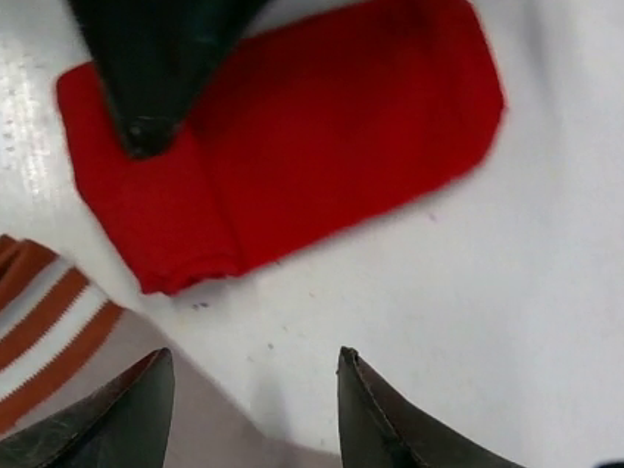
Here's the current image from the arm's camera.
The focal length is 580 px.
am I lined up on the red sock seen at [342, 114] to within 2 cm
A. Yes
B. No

B

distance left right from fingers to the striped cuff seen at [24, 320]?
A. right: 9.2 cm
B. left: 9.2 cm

B

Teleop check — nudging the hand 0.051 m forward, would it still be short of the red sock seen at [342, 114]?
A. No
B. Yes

B

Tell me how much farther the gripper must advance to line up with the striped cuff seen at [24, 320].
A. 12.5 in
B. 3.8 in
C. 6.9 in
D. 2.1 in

D

